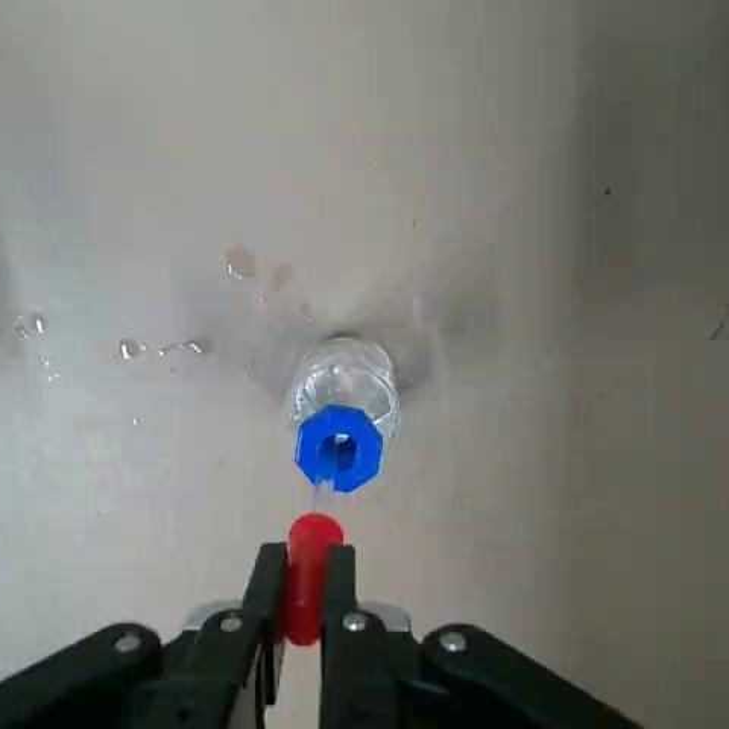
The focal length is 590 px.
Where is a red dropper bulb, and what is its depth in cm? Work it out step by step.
Location: (315, 532)
Opposite edges: (290, 638), (322, 513)
Size in the image = sqrt((322 - 290)^2 + (638 - 513)^2) = 129 px
Actual size: about 3.5 cm
Distance = focal length * actual size / size in the image = 590 * 3.5 / 129 = 16.0 cm
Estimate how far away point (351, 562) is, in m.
0.134
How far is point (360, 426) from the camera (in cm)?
23.9
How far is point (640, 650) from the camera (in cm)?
37.7
